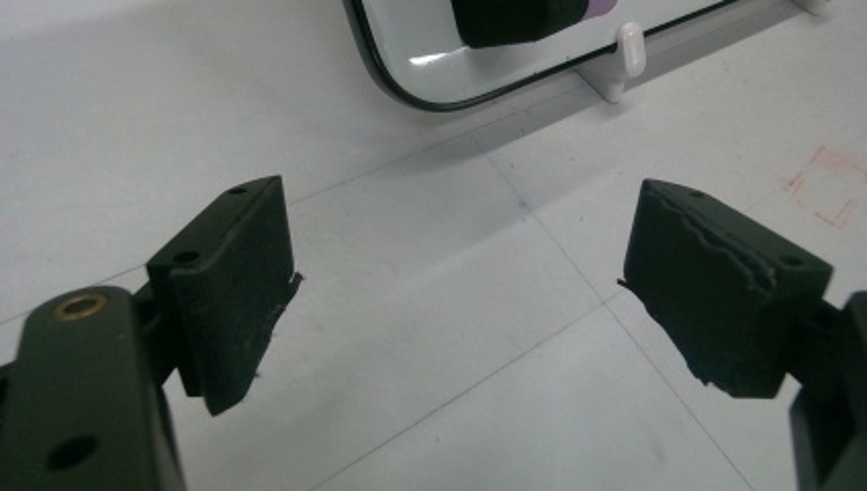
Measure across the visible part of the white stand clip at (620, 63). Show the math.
Actual size ≈ 3.0 cm
Opposite edges: (593, 89), (643, 43)
Size in pixels = √((643 − 593)² + (89 − 43)²) = 68 px
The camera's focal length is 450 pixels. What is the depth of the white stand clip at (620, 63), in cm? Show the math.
Depth = focal length × actual size ÷ size in pixels = 450 × 3.0 ÷ 68 = 19.9 cm
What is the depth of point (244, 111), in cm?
19.3
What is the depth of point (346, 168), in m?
0.18
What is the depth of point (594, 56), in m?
0.19
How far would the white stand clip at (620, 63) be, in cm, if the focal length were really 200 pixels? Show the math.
Depth = focal length × actual size ÷ size in pixels = 200 × 3.0 ÷ 68 = 8.8 cm
